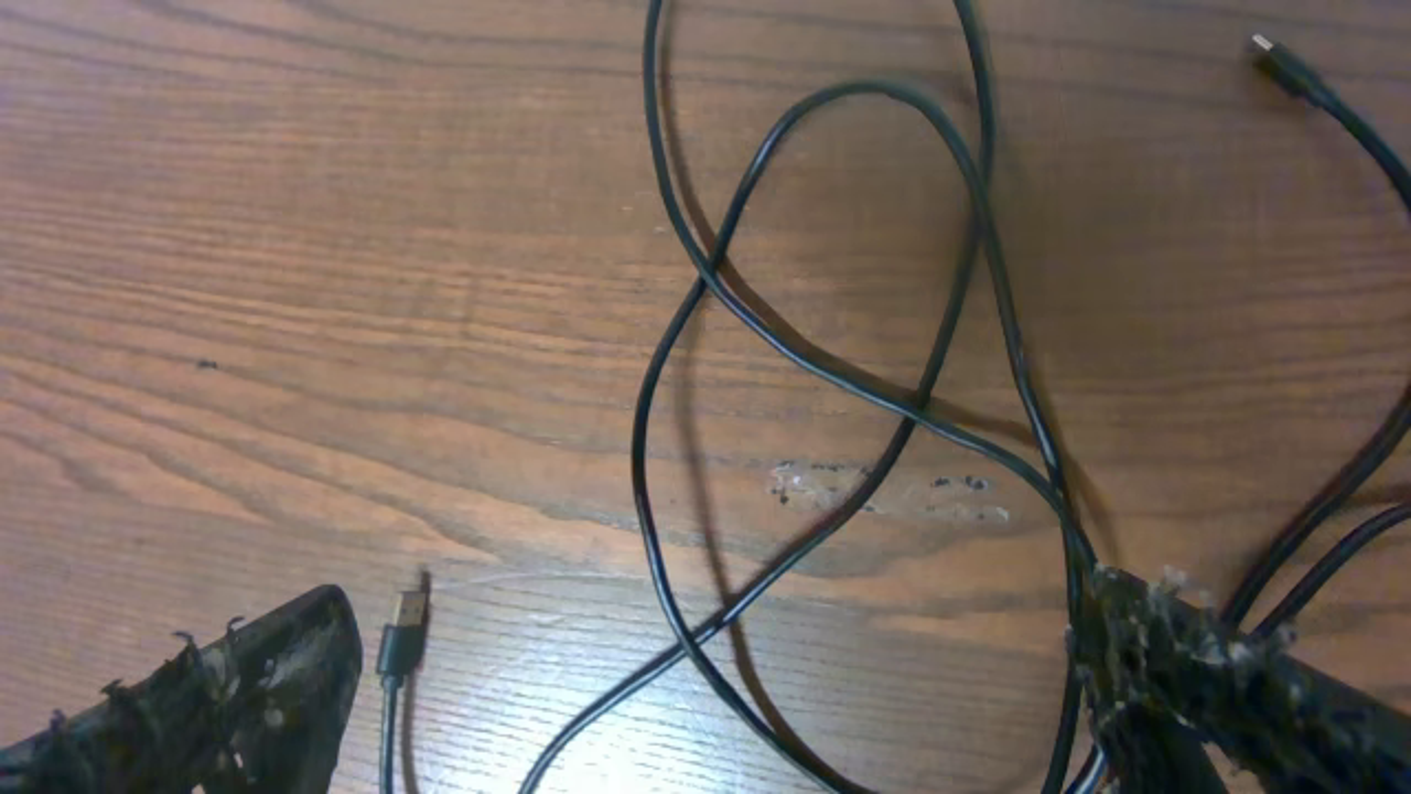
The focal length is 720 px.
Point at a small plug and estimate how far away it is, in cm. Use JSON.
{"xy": [1282, 65], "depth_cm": 23.9}
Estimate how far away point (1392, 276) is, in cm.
23.1
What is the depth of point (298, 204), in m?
0.31
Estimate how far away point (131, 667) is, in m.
0.29
